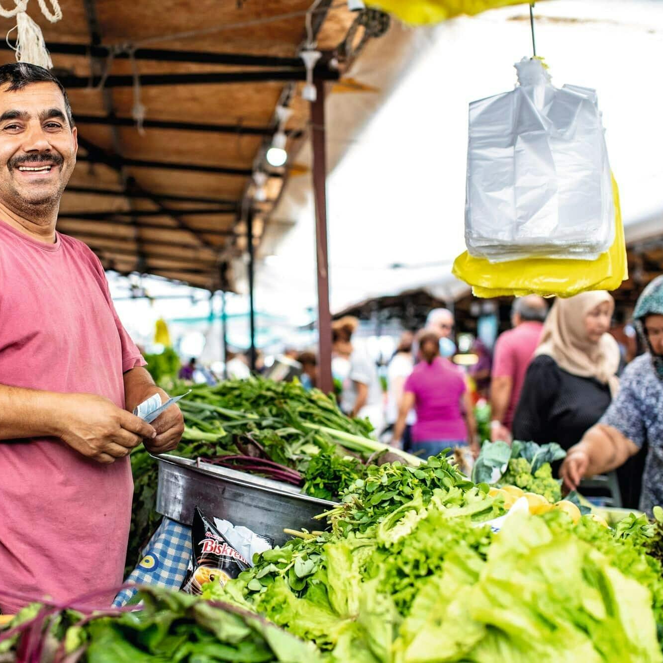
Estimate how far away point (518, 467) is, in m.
2.691
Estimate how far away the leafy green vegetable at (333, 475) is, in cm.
224.6
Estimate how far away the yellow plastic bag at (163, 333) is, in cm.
1003.9
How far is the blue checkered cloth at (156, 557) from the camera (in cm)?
229.7
